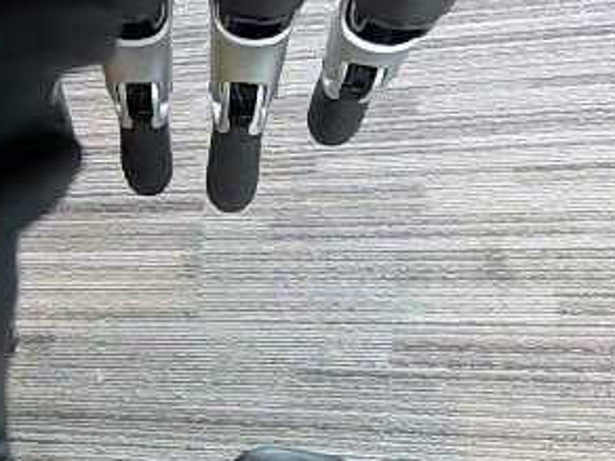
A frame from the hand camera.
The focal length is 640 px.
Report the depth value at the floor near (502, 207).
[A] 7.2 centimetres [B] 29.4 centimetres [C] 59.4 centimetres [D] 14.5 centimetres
C
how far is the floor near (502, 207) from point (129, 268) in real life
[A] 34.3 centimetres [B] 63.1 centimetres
A
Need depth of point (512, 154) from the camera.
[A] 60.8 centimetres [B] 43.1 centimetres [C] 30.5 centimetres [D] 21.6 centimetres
A
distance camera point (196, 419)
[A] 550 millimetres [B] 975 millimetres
A
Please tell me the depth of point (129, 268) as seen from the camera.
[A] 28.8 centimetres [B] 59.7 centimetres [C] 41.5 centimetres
B
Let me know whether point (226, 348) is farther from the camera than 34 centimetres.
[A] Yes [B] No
A
